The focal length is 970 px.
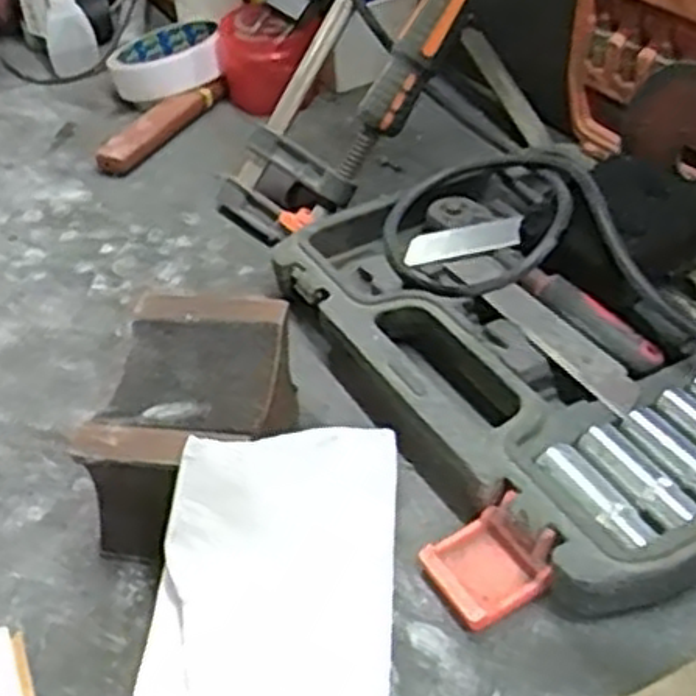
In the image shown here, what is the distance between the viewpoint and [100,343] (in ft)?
1.566

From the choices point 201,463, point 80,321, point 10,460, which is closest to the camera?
point 201,463

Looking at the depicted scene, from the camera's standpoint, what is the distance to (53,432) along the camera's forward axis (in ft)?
1.412

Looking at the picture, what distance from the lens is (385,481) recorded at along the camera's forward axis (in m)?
0.355

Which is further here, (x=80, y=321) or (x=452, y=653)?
(x=80, y=321)

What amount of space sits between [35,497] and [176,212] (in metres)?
0.213

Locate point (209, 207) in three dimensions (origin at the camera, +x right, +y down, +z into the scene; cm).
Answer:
(-8.0, -8.1, 55.8)

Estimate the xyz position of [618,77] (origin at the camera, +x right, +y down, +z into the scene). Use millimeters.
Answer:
(139, -139, 500)

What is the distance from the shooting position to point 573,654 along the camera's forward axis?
339 millimetres

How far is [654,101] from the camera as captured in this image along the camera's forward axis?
0.458 meters

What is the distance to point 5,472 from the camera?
41.5 cm

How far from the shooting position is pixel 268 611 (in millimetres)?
357

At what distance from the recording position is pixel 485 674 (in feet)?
1.092

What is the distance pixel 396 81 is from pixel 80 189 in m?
0.214

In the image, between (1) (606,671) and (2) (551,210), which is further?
(2) (551,210)

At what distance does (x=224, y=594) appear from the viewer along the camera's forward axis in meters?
0.352

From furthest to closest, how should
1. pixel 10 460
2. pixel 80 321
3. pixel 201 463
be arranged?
pixel 80 321, pixel 10 460, pixel 201 463

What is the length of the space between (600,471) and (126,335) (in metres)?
0.241

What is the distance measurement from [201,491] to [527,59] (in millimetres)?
458

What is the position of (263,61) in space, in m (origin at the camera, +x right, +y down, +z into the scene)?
(-0.054, -0.186, 0.621)

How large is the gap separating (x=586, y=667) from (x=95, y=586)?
7.09 inches

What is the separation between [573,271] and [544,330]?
3.2 cm
